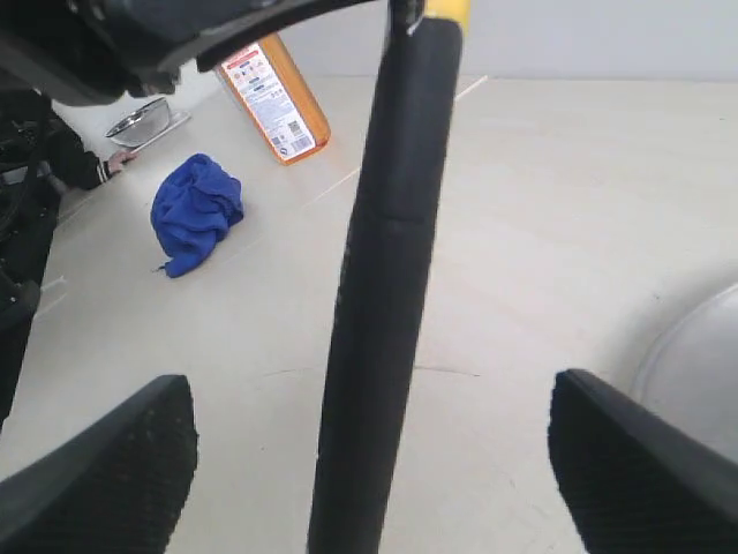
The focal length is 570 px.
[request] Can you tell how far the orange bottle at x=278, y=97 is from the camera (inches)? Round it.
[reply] That's 33in.
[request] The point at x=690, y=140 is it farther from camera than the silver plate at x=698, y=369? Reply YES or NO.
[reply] YES
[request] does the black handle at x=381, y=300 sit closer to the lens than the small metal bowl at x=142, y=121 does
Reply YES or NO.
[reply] YES
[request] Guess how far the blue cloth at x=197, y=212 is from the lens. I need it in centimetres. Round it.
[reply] Approximately 75cm.
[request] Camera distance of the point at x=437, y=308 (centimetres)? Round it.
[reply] It's 42cm away.
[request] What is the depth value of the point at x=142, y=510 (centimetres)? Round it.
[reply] The camera is 10cm from the point at x=142, y=510.
